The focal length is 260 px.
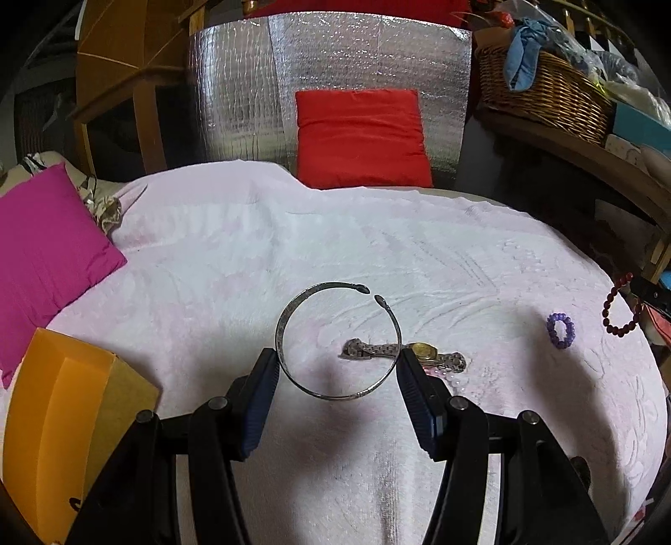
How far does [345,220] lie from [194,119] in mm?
803

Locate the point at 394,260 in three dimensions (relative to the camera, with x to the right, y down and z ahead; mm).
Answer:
(76, -35, 327)

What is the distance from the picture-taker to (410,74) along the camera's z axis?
0.63 meters

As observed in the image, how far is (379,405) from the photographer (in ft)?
0.60

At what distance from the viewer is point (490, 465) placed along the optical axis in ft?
0.44

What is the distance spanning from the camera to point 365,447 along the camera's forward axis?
6.26 inches

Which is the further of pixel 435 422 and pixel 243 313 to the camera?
pixel 243 313

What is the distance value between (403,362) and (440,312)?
0.538 feet

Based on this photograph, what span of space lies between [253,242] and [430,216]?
31.0 centimetres

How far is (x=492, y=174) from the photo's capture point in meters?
0.86

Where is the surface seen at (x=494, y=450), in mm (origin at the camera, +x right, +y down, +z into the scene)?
(52, 53, 60)

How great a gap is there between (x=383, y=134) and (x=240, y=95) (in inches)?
20.82

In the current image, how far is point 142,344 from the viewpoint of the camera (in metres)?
0.22

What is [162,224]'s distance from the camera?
435 mm

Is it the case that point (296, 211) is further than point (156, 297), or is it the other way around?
point (296, 211)

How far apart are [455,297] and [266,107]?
0.87 m

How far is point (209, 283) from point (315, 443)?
23.4cm

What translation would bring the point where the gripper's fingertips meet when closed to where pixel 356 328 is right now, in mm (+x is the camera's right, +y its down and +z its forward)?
(20, 3, 111)

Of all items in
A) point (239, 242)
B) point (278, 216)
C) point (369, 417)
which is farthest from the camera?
point (278, 216)

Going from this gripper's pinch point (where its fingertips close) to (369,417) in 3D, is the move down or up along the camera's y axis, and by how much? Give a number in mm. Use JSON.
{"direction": "down", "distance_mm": 63}

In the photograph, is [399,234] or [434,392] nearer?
[434,392]

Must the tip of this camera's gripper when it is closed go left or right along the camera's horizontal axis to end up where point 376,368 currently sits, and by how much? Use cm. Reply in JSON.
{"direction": "right", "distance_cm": 3.5}

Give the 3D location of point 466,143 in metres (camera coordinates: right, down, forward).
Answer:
(0.506, -0.558, 0.784)

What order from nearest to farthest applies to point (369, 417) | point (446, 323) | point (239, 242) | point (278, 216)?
point (369, 417) < point (446, 323) < point (239, 242) < point (278, 216)

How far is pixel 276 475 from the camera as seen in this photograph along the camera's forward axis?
5.66 inches

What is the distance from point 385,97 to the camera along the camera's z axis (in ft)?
2.17

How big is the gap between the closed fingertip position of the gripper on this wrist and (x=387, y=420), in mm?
87
